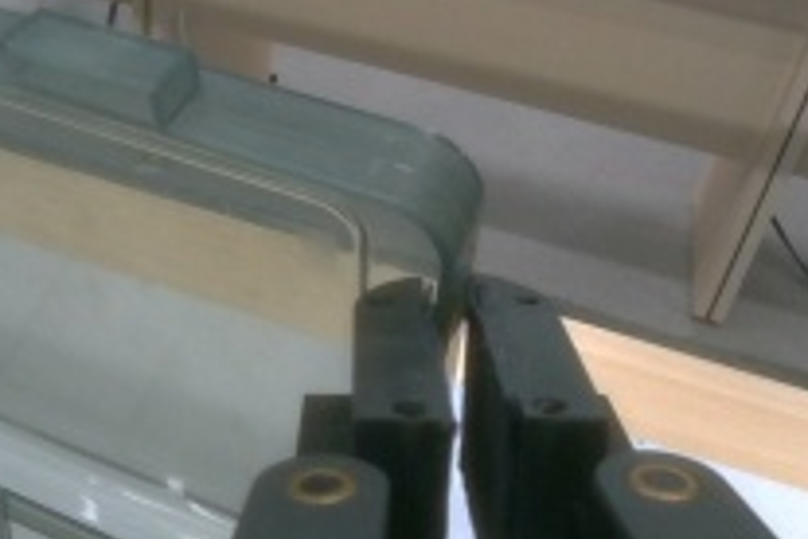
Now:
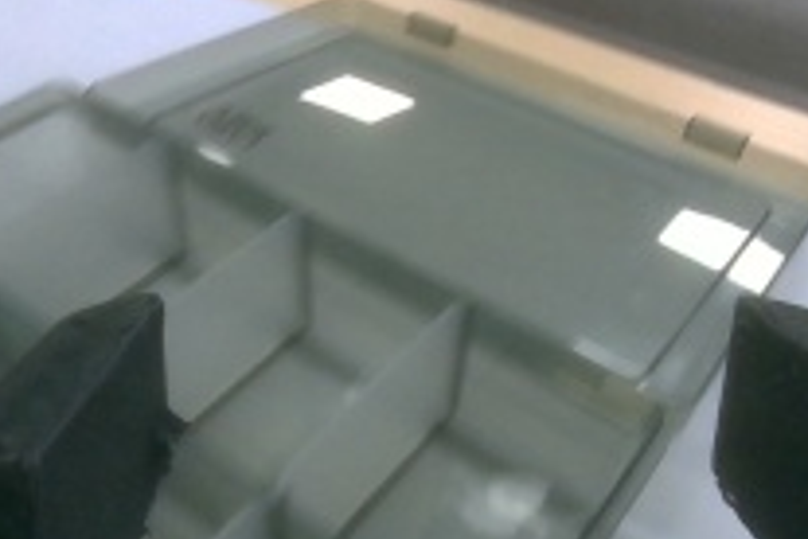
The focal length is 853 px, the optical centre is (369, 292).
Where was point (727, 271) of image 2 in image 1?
hidden
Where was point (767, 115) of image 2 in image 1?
hidden
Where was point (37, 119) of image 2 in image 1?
out of view
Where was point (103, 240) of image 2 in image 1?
out of view
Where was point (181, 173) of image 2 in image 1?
out of view
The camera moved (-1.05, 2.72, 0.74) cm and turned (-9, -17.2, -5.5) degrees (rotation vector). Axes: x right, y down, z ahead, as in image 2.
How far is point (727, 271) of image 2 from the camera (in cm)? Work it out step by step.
In image 1: hidden, so can't triangulate
Estimated depth ≈ 26.5 cm
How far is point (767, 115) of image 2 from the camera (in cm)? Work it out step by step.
In image 1: hidden, so can't triangulate
Estimated depth ≈ 36.4 cm
